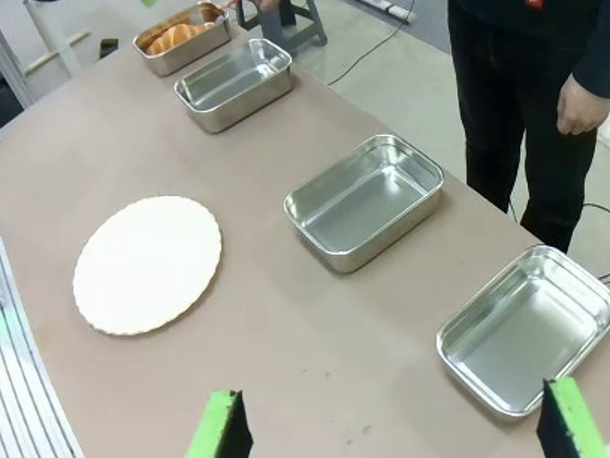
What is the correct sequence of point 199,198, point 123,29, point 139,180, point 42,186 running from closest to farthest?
point 199,198
point 139,180
point 42,186
point 123,29

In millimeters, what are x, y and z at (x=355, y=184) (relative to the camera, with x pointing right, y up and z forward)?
(67, 60, 726)

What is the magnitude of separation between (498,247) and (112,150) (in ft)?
2.150

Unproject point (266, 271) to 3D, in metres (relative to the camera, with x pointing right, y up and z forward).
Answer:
(-0.048, -0.053, 0.679)

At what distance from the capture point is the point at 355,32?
2581mm

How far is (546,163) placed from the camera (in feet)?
3.387

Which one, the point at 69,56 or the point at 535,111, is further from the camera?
the point at 69,56

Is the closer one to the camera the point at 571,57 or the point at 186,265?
the point at 186,265

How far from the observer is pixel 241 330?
2.083ft

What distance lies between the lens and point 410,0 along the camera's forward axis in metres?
2.669

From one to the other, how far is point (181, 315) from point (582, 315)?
1.578ft

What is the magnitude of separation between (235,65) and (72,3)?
339.0 centimetres

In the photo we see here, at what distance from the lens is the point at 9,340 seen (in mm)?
882

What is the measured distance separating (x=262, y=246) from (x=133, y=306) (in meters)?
0.187

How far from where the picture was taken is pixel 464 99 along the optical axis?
111.1 centimetres

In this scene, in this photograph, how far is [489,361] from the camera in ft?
1.795

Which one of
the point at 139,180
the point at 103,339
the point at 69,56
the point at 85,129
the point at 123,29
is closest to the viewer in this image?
the point at 103,339

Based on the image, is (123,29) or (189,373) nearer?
(189,373)

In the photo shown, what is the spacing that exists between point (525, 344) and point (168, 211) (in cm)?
51.2

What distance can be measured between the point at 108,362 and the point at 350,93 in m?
1.863

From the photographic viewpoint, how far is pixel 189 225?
742mm

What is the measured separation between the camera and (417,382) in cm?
55.0

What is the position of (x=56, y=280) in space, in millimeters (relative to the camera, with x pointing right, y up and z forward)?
(-374, -73, 750)
